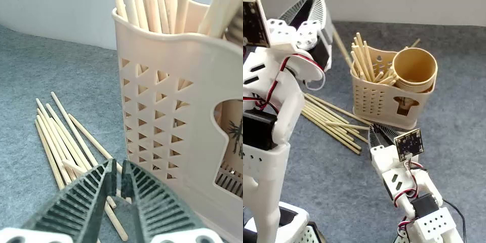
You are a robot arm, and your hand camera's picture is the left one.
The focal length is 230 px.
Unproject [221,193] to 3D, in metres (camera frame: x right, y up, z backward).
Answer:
(0.072, -0.053, -0.163)

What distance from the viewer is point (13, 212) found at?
0.214m

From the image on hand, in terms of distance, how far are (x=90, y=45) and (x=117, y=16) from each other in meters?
0.400

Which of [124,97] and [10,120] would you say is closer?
[124,97]

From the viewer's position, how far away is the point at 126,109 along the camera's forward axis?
0.187m

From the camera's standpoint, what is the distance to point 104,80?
1.303 ft

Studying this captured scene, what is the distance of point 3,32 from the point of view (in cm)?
60.3

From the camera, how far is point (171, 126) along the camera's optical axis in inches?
6.29

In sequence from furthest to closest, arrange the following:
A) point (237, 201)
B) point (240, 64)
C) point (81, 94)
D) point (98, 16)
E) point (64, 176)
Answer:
1. point (98, 16)
2. point (81, 94)
3. point (64, 176)
4. point (237, 201)
5. point (240, 64)

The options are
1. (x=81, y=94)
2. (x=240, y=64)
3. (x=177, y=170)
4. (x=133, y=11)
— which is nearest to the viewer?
(x=240, y=64)

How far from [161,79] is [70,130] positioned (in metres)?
0.180

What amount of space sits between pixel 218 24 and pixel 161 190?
0.080 metres

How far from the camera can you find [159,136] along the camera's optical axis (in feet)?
0.571

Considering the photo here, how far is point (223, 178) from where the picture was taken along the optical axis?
0.560 feet

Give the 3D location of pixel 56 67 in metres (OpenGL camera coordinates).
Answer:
(-0.124, 0.104, -0.444)

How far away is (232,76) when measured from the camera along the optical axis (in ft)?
0.359

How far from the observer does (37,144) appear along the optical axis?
28.1 centimetres

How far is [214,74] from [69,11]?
480 millimetres

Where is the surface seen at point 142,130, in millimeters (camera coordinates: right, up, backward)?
(17, -8, -186)

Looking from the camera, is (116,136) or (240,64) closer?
(240,64)

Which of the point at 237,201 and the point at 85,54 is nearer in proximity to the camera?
the point at 237,201

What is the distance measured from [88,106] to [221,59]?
0.823ft

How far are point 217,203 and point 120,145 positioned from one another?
5.11 inches
